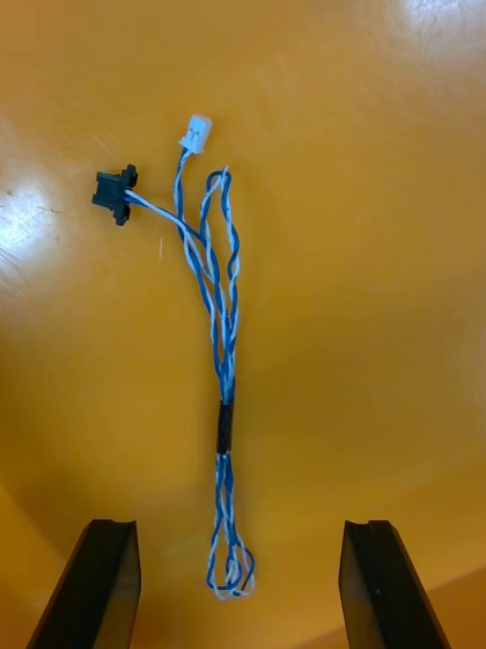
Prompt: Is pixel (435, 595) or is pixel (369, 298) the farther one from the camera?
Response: Looks like pixel (435, 595).

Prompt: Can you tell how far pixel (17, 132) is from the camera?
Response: About 118 mm.

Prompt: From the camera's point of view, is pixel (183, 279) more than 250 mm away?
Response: no

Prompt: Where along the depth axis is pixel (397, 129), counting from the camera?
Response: It's 123 mm away.

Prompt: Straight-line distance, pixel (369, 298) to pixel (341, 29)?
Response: Approximately 73 mm.

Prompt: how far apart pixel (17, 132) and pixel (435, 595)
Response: Around 212 mm.

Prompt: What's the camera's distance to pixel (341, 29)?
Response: That's 115 mm.

